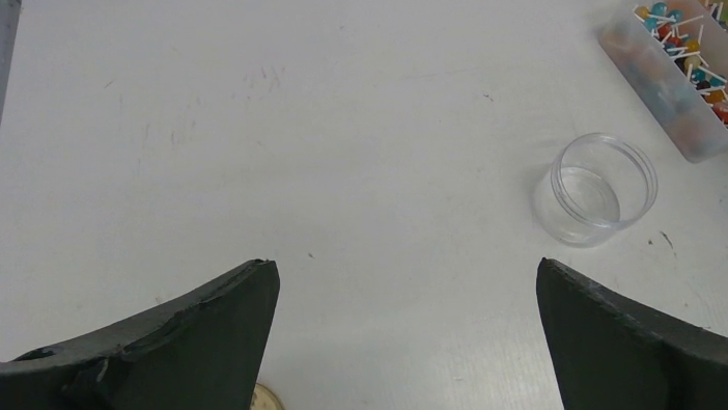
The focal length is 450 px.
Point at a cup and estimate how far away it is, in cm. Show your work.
Pixel: (594, 198)
Endpoints: (551, 235), (637, 148)
Size in pixels = sqrt((637 - 551)**2 + (235 - 148)**2) = 122 px
True size ~ 10.4 cm
Depth = focal length * true size / size in pixels = 450 * 10.4 / 122 = 38.4 cm
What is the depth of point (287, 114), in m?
0.454
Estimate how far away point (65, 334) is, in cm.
37.8
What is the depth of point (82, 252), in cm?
40.4
